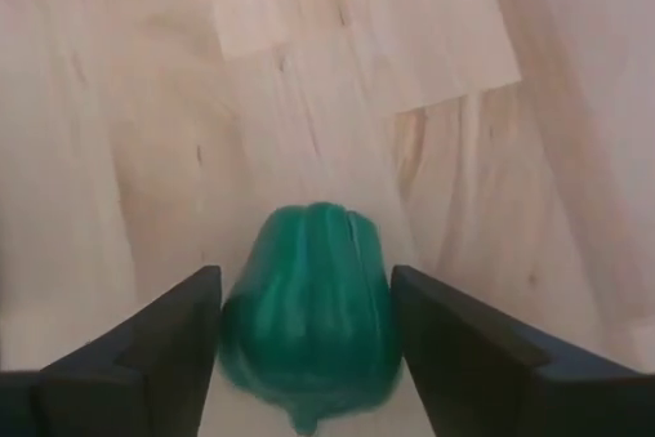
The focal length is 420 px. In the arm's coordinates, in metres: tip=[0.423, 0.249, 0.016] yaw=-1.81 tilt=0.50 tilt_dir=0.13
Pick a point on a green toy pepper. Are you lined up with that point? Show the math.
Green toy pepper: at (307, 315)
Going straight down, the gripper lands at: (311, 278)
Error right in the picture ≈ 0.000 m
Error up in the picture ≈ -0.007 m
Picture right, in the arm's axes = (cos(yaw), sin(yaw)) = (cos(-1.81), sin(-1.81)) = (-0.237, -0.972)
Picture up, in the arm's axes = (-sin(yaw), cos(yaw)) = (0.972, -0.237)
Move = error right * picture right + error up * picture up = 0.000 * (-0.237, -0.972) + (-0.007) * (0.972, -0.237) = (-0.007, 0.002) m
Target = tip + move = (0.423, 0.249) + (-0.007, 0.002) = (0.416, 0.251) m
Distance to move = sqrt((-0.007)^2 + 0.002^2) = 0.007 m
Lined up (within 0.02 m)? 0.007 < 0.02, so yes
